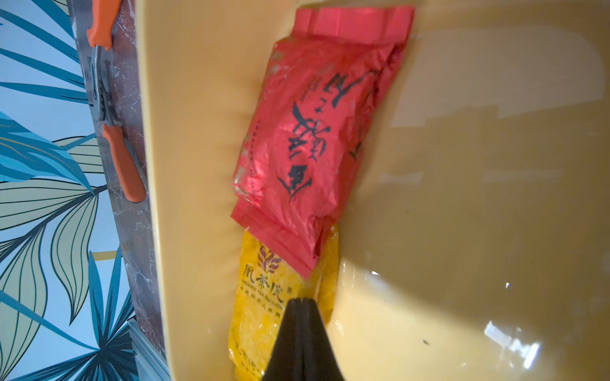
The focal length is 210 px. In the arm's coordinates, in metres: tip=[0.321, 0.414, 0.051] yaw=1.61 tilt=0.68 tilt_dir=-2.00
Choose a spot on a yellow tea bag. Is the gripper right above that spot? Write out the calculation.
Yellow tea bag: at (260, 297)
Where the gripper would land: (323, 286)
Offset right in the picture ≈ -0.024 m
Offset up in the picture ≈ -0.004 m
Picture right, in the arm's axes = (cos(yaw), sin(yaw)) = (cos(1.61), sin(1.61)) = (-0.039, 0.999)
Picture up, in the arm's axes = (-sin(yaw), cos(yaw)) = (-0.999, -0.039)
Move = offset right * picture right + offset up * picture up = -0.024 * (-0.039, 0.999) + (-0.004) * (-0.999, -0.039) = (0.005, -0.024) m
Goal = tip + move = (0.321, 0.414) + (0.005, -0.024) = (0.326, 0.390) m
Distance to move = sqrt(0.005^2 + (-0.024)^2) = 0.025 m
Lined up (within 0.02 m)? 0.025 >= 0.02, so no
